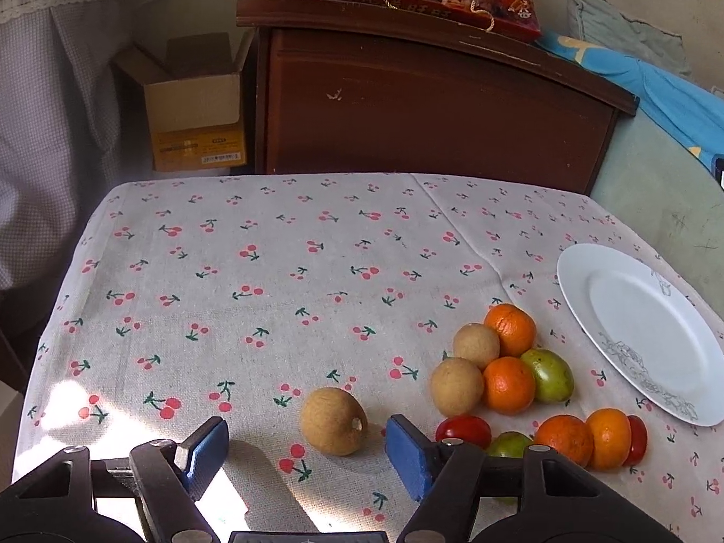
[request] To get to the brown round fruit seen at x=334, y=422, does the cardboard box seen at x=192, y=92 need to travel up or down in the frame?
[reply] down
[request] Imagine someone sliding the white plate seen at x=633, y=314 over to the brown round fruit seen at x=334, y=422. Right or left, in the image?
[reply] left
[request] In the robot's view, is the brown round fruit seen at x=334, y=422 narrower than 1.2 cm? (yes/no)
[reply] No.
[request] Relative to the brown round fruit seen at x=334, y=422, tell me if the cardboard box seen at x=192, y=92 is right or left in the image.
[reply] left
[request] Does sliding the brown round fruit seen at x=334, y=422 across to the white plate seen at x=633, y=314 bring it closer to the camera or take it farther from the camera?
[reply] farther
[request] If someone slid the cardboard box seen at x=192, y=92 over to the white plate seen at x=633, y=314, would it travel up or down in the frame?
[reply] down
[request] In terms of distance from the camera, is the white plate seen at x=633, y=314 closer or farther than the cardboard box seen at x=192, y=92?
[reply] closer
